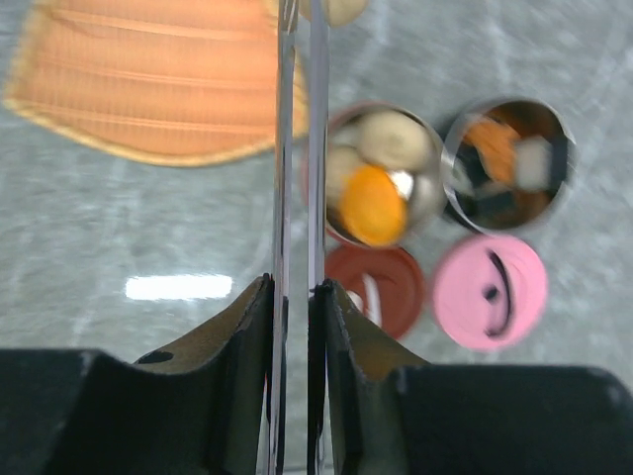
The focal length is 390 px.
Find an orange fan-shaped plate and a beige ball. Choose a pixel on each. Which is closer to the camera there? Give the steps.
Orange fan-shaped plate: pixel (152, 81), depth ~ 32.5 cm
Beige ball: pixel (394, 142), depth ~ 29.0 cm
Compare the depths: 29.0 < 32.5
Closer to the camera: beige ball
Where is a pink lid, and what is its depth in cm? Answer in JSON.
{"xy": [489, 294], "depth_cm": 39.4}
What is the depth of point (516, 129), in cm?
34.1
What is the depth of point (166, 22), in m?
0.32
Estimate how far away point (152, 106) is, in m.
0.33
